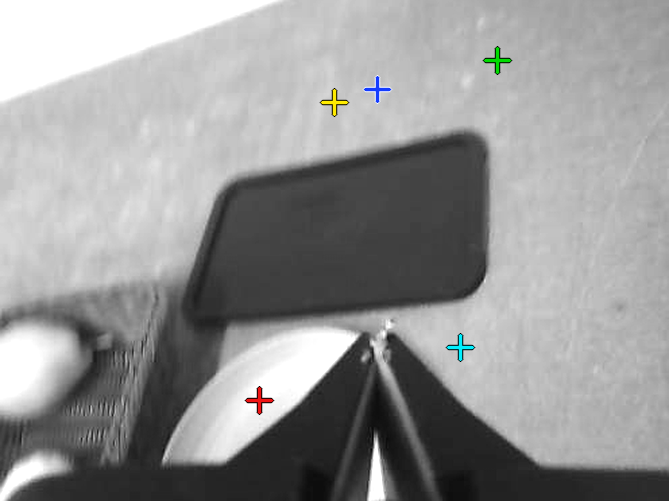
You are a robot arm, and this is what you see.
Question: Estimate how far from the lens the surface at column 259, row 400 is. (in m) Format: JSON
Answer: {"value_m": 0.452}

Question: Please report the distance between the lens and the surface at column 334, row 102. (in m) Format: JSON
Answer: {"value_m": 0.613}

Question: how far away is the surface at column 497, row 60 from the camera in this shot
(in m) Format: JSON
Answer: {"value_m": 0.541}

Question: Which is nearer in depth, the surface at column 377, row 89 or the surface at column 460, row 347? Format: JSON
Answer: {"value": "surface at column 460, row 347"}

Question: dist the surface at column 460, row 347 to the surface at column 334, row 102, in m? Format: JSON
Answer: {"value_m": 0.310}

